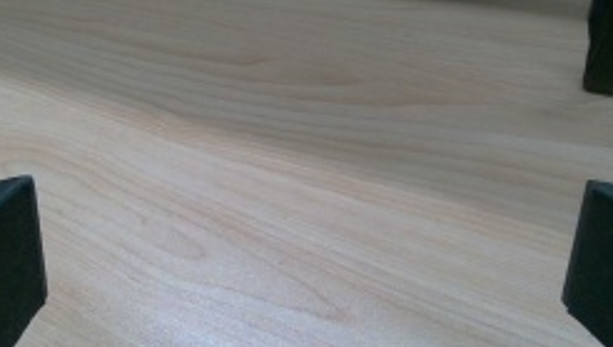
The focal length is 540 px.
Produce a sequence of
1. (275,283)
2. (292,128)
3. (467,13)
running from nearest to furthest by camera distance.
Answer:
1. (275,283)
2. (292,128)
3. (467,13)

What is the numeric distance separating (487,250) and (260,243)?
7.8 centimetres

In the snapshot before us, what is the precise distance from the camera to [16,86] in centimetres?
28.9

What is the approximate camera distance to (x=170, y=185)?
0.22m

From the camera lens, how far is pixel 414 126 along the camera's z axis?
0.838ft

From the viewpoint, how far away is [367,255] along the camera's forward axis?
19.1 cm

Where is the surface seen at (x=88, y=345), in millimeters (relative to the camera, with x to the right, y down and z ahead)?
(-66, 52, 159)

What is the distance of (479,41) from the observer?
327mm

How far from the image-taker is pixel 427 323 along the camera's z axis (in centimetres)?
16.9

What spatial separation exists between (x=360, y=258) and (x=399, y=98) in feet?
0.37

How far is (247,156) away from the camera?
9.34 inches

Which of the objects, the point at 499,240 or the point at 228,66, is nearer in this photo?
the point at 499,240

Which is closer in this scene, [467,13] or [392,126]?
[392,126]

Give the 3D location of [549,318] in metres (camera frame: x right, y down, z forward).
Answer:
(0.072, 0.043, 0.172)

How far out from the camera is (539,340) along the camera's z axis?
0.543 ft

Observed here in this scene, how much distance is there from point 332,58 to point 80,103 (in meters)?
0.14

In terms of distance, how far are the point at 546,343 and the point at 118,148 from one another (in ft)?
0.60

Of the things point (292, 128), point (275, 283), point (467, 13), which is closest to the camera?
point (275, 283)

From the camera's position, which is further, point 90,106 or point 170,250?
point 90,106

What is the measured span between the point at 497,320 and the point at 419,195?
0.197ft

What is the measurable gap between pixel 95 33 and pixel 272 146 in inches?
7.02

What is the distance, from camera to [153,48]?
0.32m

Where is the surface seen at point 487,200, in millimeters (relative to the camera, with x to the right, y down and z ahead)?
(68, 10, 215)
